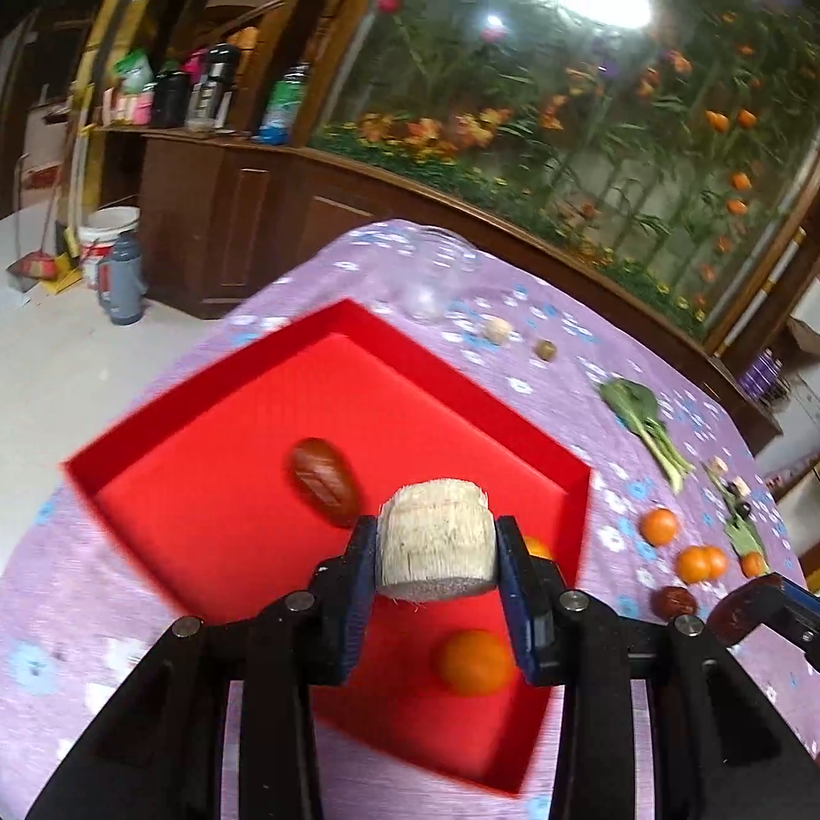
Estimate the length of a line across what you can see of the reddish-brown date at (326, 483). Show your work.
Real span ≈ 2.9 cm
Edge pixels: (302, 498), (351, 469)
Span in pixels = √((351 − 302)² + (498 − 469)²) = 57 px
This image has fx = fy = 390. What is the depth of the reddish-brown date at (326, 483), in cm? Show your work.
Depth = focal length × real span / span in pixels = 390 × 2.9 / 57 = 19.8 cm
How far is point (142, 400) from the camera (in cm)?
19.0
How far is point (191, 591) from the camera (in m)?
0.132
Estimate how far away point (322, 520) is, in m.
0.190
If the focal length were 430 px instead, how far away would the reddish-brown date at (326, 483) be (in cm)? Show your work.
Depth = focal length × real span / span in pixels = 430 × 2.9 / 57 = 21.9 cm
